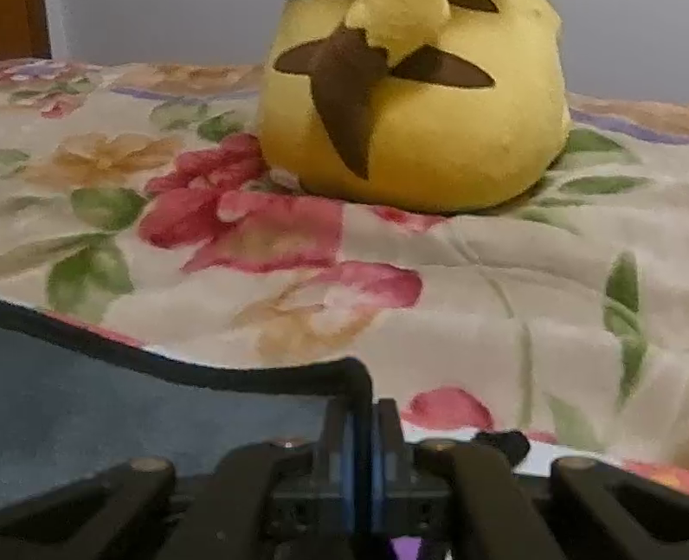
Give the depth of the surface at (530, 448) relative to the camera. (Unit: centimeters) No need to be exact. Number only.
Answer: 23
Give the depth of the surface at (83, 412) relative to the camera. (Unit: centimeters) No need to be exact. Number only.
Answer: 19
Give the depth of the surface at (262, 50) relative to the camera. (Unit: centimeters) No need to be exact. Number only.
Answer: 153
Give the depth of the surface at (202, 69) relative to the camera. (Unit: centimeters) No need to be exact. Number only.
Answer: 78
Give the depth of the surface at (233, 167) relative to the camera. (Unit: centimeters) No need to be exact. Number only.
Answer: 54
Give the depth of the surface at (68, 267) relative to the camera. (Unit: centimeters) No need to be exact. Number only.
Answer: 40
